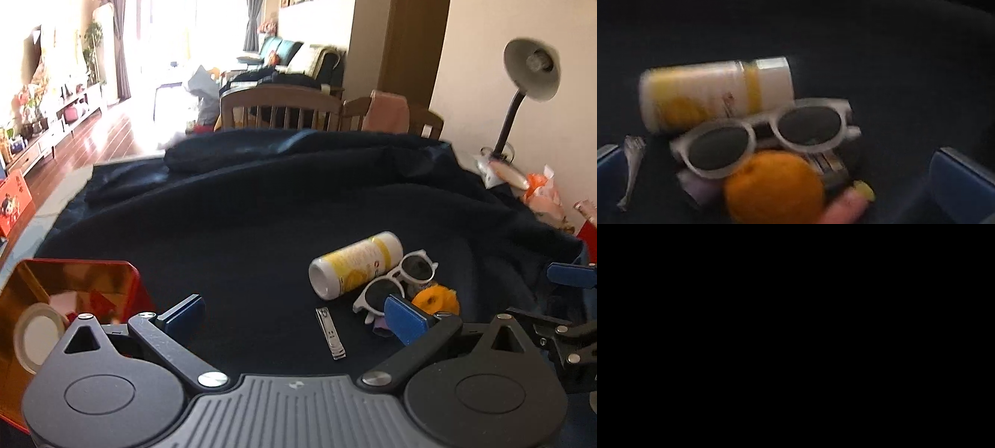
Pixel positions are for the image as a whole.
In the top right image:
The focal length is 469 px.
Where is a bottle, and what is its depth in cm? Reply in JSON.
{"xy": [716, 91], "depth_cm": 31.7}
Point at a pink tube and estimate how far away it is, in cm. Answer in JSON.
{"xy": [832, 219], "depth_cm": 25.6}
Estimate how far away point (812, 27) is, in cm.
43.3
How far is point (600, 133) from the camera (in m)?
0.336
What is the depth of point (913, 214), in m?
0.261
